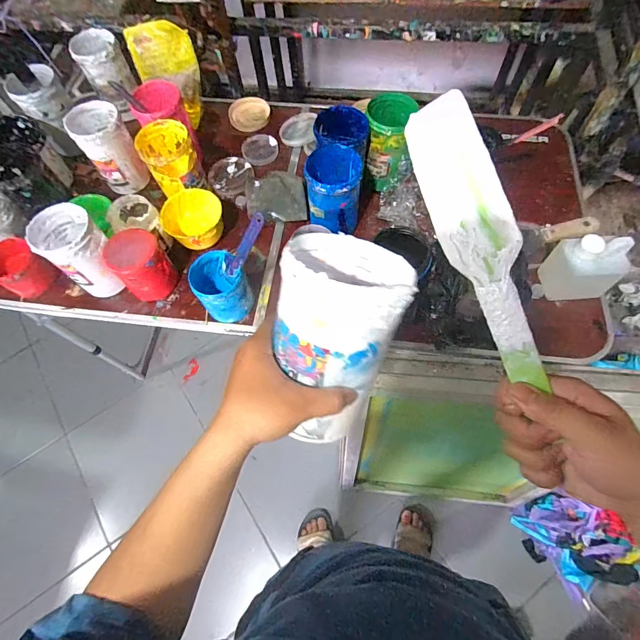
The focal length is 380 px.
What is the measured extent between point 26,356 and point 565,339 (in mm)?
1858

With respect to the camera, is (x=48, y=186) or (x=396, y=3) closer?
(x=48, y=186)

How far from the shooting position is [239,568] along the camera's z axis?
1.188 meters

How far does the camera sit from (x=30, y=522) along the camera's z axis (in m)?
1.376

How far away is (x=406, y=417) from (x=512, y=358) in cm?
55.2

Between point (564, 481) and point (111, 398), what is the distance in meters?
1.478

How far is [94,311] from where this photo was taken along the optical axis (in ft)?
2.346

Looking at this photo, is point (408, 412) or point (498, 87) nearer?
point (408, 412)

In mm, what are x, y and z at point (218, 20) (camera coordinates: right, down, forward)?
(-238, -706, 883)

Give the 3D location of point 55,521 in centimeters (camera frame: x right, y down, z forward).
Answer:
(-100.2, 76.0, 141.9)

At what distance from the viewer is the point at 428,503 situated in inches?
45.13

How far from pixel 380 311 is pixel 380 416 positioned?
0.548m

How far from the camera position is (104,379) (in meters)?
1.737

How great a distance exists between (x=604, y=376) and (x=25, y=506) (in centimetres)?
180.2

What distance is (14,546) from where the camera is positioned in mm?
1349

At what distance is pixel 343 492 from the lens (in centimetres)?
114.6

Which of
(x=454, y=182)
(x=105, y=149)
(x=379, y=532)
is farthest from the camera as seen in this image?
(x=379, y=532)

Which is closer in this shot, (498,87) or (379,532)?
(379,532)

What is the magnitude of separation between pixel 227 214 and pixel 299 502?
97.7 cm

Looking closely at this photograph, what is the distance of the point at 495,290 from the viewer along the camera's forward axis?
0.846 ft

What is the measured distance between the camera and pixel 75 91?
1.115 m

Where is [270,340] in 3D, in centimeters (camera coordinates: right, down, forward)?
(-3.9, 1.6, 29.8)

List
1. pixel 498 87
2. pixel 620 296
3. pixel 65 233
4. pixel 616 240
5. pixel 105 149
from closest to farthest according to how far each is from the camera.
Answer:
pixel 616 240 → pixel 65 233 → pixel 105 149 → pixel 620 296 → pixel 498 87
